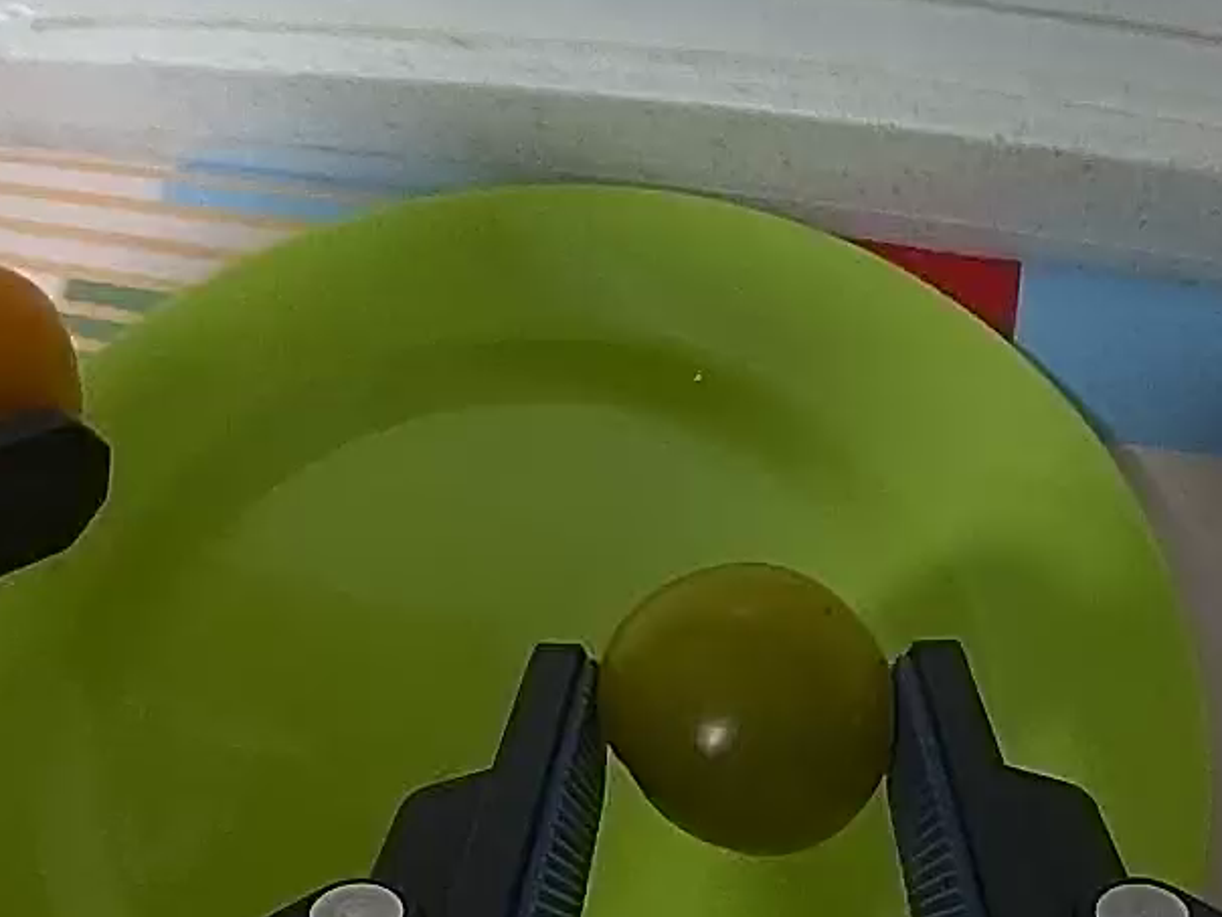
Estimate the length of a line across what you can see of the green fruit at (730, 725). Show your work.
Actual span ~ 2.5 cm
Opposite edges: (654, 802), (849, 607)
Span in the image = sqrt((849 - 654)**2 + (802 - 607)**2) = 276 px
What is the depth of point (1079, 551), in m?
0.194
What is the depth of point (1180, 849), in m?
0.159
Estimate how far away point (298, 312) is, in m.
0.234
